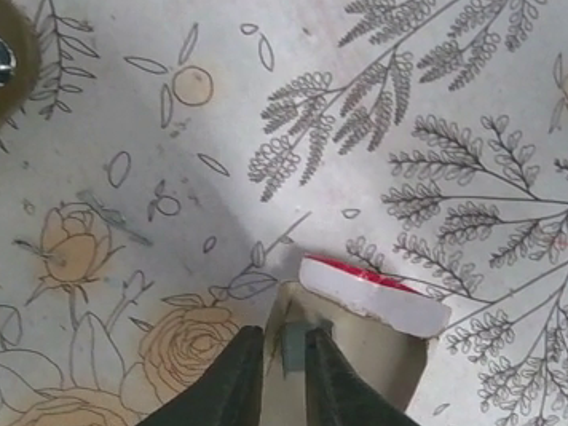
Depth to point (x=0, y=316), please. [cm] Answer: The camera is 14.5 cm from point (x=0, y=316).
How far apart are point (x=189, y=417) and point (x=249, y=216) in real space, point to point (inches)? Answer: ~2.7 in
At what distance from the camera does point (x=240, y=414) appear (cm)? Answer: Somewhere near 9.4 cm.
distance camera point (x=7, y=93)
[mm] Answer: Depth: 132 mm.
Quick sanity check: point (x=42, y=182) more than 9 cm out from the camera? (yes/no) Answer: Yes.
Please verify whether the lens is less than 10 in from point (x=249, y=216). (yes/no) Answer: Yes.
